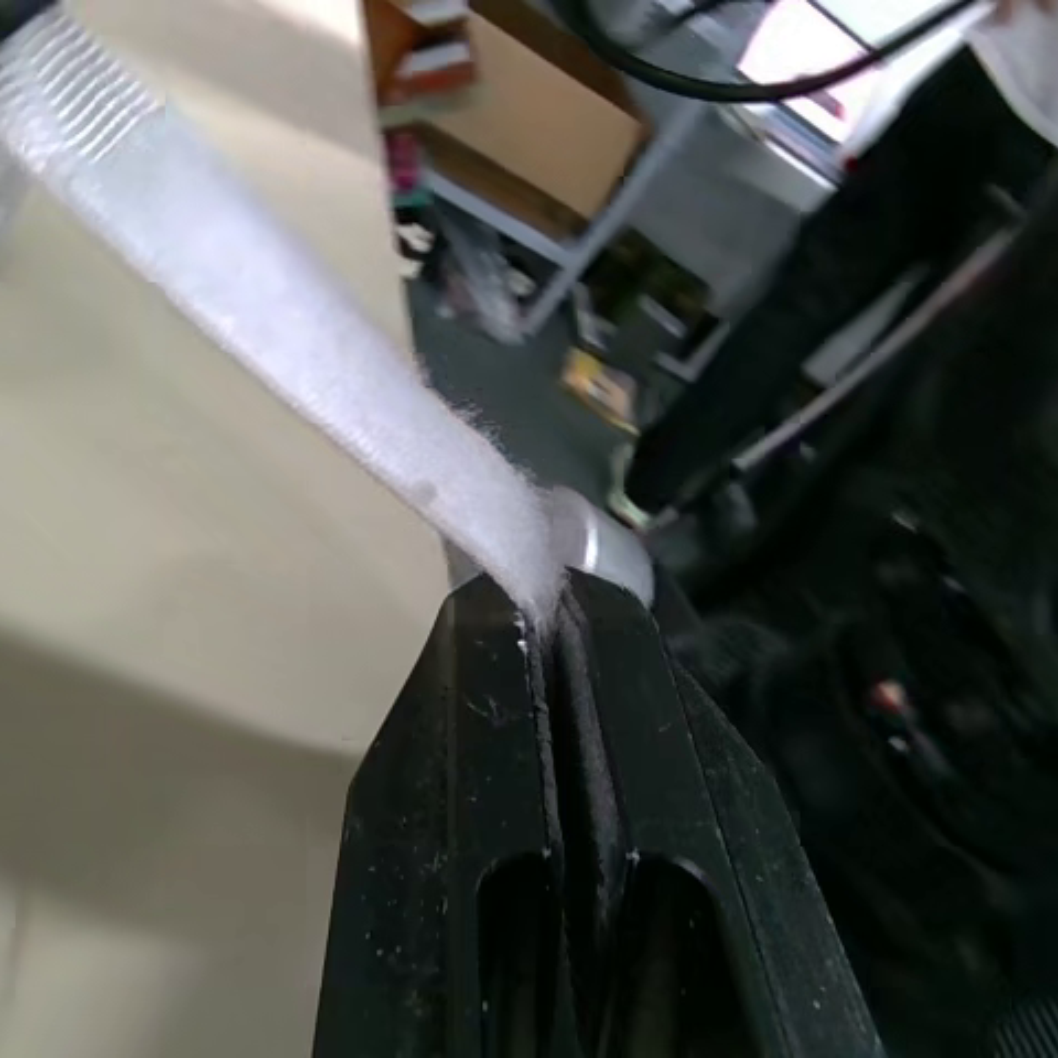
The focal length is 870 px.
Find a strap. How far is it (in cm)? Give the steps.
Pixel: (250, 287)
Endpoints: (4, 49), (558, 579)
Span in the image = √((558 - 4)² + (579 - 49)²) = 767 px
Actual span ≈ 6.4 cm
Depth = focal length × actual span / span in the image = 870 × 6.4 / 767 = 7.3 cm
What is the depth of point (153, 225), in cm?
7.1
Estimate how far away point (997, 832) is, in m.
0.19
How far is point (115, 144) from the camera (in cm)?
6.9
